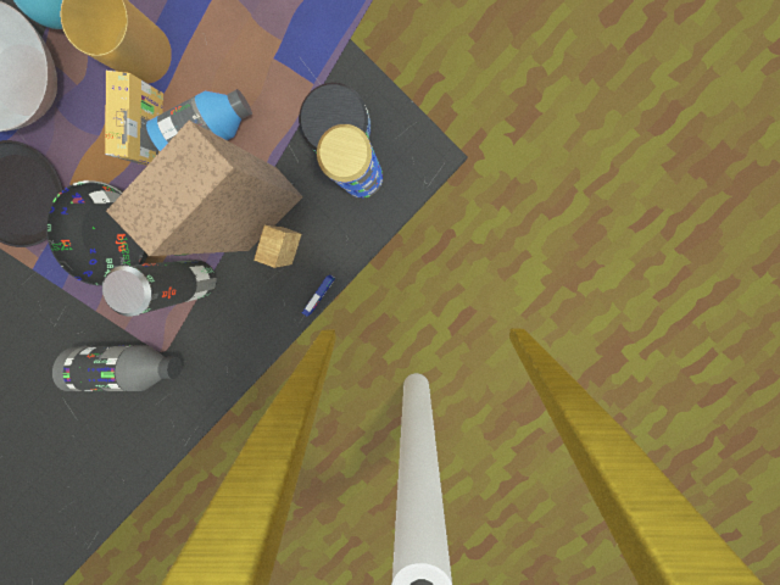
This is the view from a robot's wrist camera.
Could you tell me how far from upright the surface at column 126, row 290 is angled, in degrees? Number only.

90

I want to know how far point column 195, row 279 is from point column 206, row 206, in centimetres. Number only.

17.4

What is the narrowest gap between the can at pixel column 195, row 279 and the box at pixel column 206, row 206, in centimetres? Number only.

5.4

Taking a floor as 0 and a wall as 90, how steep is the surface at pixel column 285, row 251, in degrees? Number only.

89

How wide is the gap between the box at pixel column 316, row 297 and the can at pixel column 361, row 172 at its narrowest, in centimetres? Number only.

11.0

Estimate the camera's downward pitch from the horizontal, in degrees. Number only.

81

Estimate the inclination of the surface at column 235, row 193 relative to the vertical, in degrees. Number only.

0

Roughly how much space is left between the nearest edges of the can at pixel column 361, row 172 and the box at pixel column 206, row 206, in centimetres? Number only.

5.7

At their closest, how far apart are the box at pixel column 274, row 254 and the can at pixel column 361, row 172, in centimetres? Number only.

8.5

